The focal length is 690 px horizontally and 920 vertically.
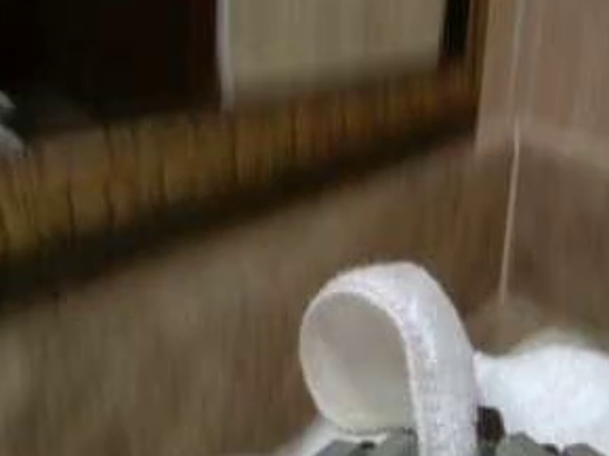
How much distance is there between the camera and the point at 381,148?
0.41m

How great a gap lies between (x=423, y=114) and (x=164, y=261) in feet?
0.62

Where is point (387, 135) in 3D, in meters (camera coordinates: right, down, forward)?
(0.050, -0.042, 0.409)

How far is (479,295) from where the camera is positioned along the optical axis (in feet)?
1.82

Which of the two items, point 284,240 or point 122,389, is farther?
point 284,240

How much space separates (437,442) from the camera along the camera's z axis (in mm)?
187

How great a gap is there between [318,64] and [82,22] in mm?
567

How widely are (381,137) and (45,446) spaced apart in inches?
8.40

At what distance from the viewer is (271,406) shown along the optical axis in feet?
1.26

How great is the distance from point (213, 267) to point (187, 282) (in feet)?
0.05

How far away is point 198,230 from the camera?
322mm

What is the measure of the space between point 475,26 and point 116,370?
0.938 ft

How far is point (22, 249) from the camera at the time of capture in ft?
0.83

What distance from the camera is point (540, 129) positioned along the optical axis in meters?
0.55

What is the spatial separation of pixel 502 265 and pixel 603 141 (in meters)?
0.12

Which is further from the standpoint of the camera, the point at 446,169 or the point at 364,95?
the point at 446,169

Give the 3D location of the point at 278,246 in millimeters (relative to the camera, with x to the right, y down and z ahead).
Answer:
(-13, 7, 365)

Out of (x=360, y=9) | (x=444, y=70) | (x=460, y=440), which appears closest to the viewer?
(x=460, y=440)

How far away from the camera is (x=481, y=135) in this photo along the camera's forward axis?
0.53m

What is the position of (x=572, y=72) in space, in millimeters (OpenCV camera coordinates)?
(218, -95, 528)

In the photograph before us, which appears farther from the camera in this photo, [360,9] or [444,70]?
[360,9]

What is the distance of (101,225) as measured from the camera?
0.902 ft

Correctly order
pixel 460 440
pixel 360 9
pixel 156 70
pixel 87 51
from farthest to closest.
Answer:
pixel 87 51 → pixel 156 70 → pixel 360 9 → pixel 460 440
